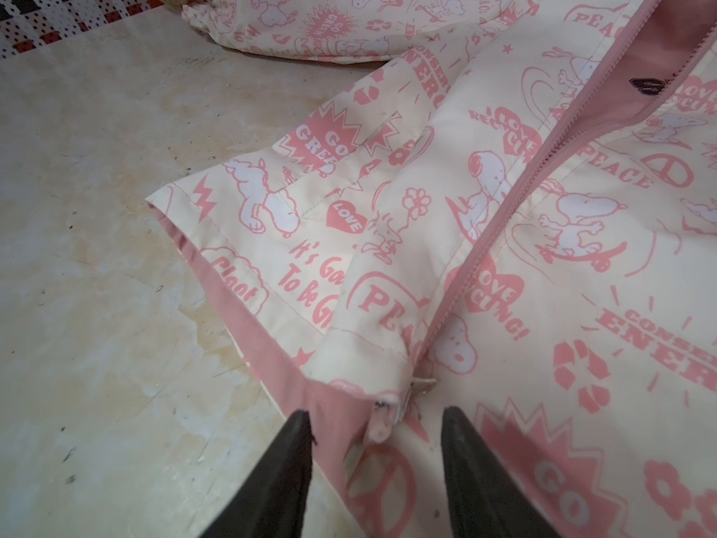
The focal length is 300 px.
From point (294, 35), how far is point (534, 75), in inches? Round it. 10 in
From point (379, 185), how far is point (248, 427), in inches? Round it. 6 in
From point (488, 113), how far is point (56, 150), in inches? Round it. 13 in
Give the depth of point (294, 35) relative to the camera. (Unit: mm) 324 mm
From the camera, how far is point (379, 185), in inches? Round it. 7 in
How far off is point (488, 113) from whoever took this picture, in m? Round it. 0.17 m
